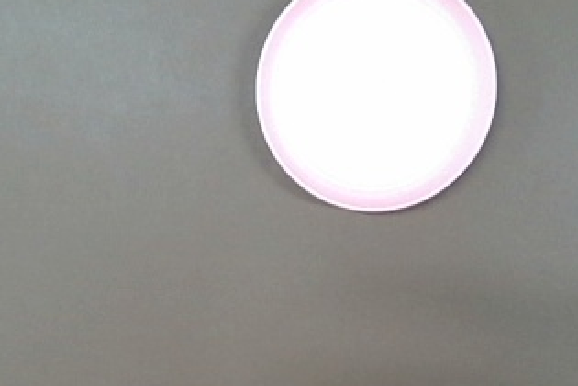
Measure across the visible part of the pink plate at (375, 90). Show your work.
True span ≈ 19.8 cm
Edge pixels: (257, 88), (496, 88)
Span in the image = 496 − 257 = 239 px
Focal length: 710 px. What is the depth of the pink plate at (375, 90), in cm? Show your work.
Depth = focal length × true span / span in the image = 710 × 19.8 / 239 = 58.8 cm
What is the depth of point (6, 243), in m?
0.643
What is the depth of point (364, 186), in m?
0.615
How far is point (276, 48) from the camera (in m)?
0.590
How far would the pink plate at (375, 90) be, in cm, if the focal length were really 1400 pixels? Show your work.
Depth = focal length × true span / span in the image = 1400 × 19.8 / 239 = 116.0 cm
